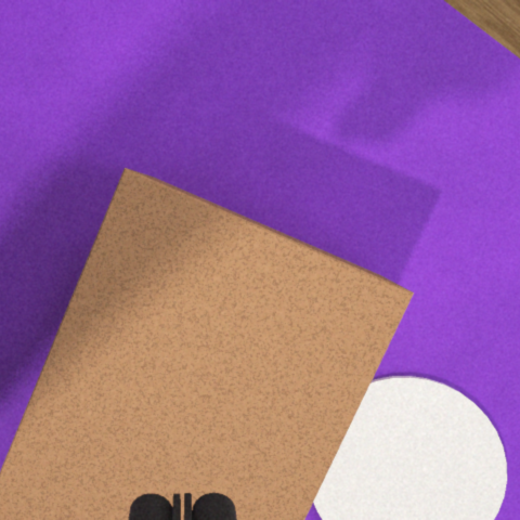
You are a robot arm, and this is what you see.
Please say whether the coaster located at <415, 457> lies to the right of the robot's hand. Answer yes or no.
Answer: Yes.
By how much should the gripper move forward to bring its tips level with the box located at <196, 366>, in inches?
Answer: 4.4 inches.
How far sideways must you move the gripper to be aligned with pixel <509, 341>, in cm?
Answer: 16.3 centimetres right.
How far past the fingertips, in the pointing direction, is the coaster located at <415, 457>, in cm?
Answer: 15.7 centimetres.
